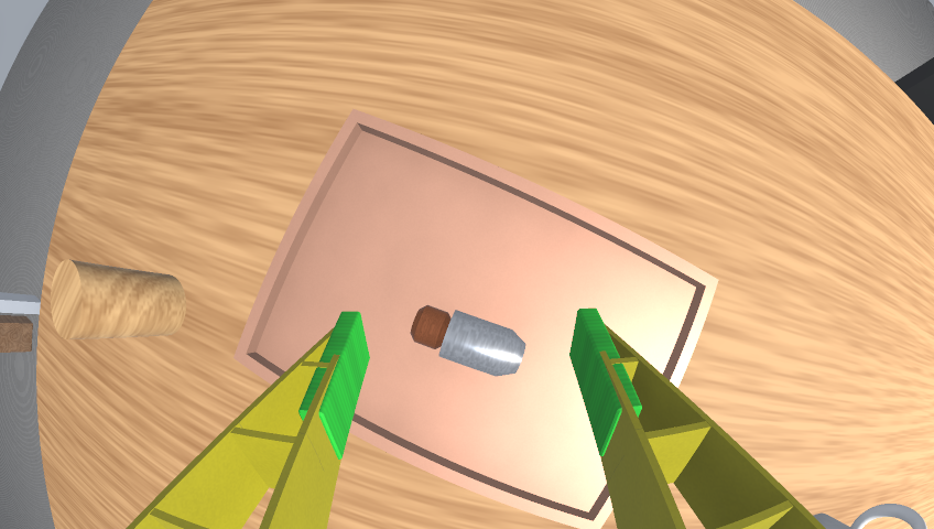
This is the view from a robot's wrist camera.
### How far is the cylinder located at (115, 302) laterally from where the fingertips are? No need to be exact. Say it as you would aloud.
left by sixteen centimetres

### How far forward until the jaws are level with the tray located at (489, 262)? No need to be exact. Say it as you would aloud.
six centimetres

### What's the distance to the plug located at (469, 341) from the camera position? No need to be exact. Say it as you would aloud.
fourteen centimetres

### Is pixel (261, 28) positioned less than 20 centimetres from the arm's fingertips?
no

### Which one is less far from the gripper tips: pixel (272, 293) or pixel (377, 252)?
pixel (377, 252)

